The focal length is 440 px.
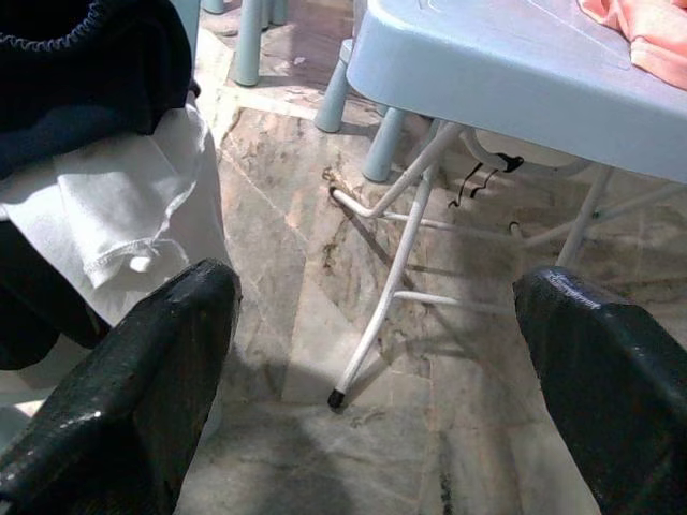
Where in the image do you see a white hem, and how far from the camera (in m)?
(119, 215), 0.266 m

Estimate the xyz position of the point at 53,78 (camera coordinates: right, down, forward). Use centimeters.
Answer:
(-15.4, -9.2, 22.7)

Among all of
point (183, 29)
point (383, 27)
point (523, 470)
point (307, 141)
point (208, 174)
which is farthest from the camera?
point (307, 141)

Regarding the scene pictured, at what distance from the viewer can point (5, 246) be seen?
253mm

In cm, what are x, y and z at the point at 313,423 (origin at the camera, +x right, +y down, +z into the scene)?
(-5.8, 33.0, 82.5)

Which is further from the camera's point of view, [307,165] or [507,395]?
[307,165]

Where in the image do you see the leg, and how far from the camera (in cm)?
(381, 311), 85.1 cm

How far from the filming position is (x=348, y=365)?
0.846 meters

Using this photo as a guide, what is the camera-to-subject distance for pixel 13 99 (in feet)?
0.728

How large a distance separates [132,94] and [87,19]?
0.048m

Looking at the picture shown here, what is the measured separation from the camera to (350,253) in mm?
1077

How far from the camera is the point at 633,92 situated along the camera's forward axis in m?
0.218

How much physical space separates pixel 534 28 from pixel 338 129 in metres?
1.155

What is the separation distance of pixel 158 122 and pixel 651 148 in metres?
0.308

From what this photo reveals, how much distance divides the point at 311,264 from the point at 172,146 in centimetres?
72.3

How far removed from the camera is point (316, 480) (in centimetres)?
77.5

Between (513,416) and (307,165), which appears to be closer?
(513,416)

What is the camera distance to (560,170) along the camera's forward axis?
788mm

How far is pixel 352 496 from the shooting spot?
772 millimetres
